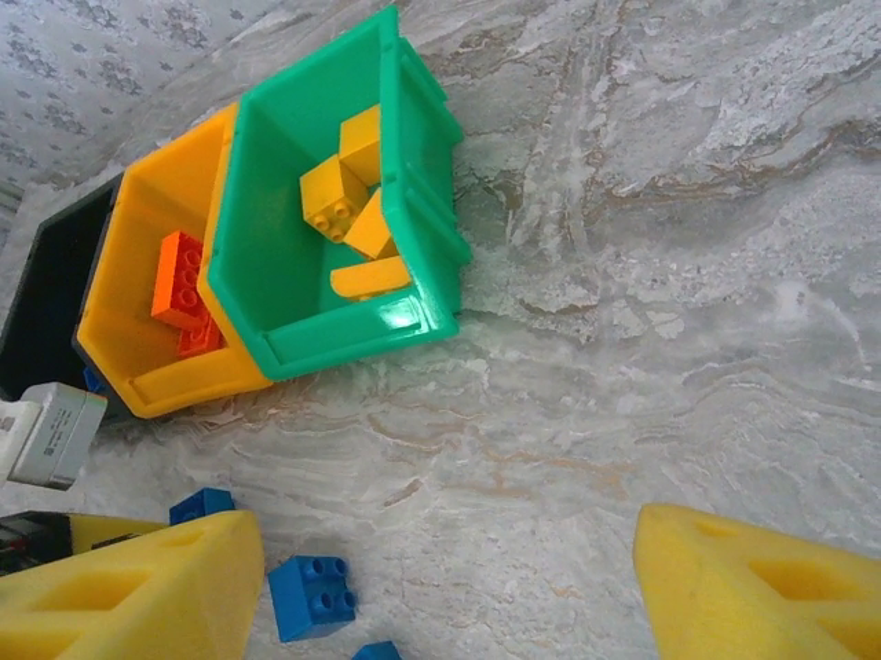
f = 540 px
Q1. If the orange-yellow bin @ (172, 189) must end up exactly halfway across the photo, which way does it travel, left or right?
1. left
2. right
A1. 2

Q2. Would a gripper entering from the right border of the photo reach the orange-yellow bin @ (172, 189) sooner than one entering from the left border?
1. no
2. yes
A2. 1

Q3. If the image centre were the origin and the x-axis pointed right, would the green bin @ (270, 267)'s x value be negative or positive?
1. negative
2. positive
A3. 1

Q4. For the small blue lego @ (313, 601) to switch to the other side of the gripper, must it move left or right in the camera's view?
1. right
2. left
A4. 1

